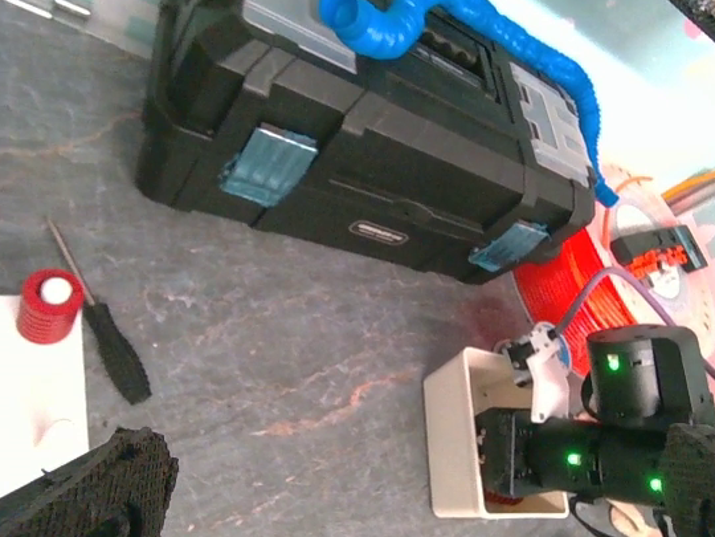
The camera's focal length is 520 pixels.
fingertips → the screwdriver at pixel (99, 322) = 13.5 inches
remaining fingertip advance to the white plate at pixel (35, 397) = 7.2 inches
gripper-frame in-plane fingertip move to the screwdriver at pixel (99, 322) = left by 8.9 inches / down by 3.9 inches
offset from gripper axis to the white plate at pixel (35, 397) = left by 9.4 inches / down by 4.7 inches
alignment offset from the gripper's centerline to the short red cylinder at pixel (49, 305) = left by 8.4 inches / down by 2.3 inches
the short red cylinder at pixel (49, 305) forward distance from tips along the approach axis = 7.4 inches
